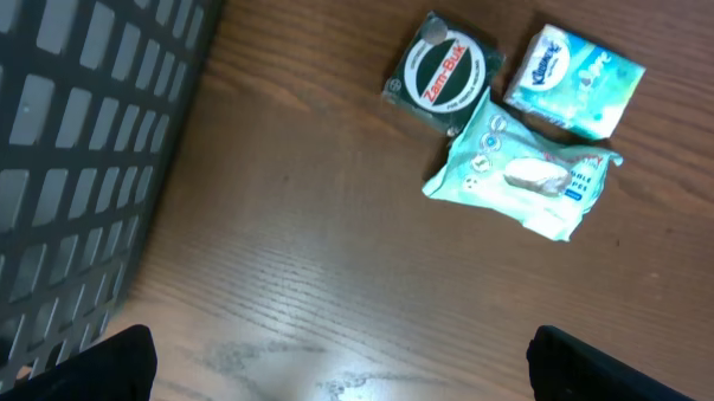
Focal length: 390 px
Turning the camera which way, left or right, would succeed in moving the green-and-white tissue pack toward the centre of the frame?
right
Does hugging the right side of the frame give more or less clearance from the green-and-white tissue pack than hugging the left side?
less
